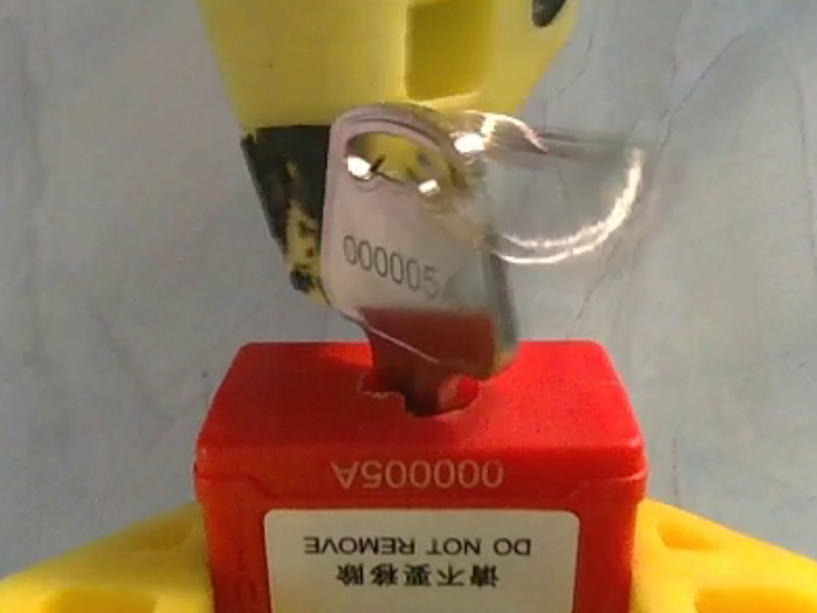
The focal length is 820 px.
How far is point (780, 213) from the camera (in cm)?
21.0
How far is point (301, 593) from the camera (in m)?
0.070
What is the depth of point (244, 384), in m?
0.076
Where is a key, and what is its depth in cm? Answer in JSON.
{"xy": [411, 267], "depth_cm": 7.1}
